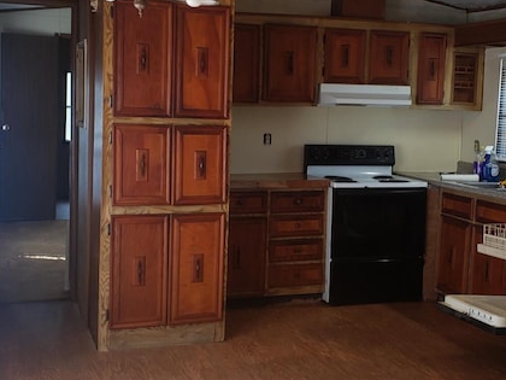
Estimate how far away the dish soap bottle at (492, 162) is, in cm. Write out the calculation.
Endpoints: (491, 145), (491, 182)
True size: about 28.8 cm
Apparent size = 182 - 145 = 37 px
Focal length: about 780 px
Distance = focal length * true size / apparent size = 780 * 28.8 / 37 = 607.1 cm
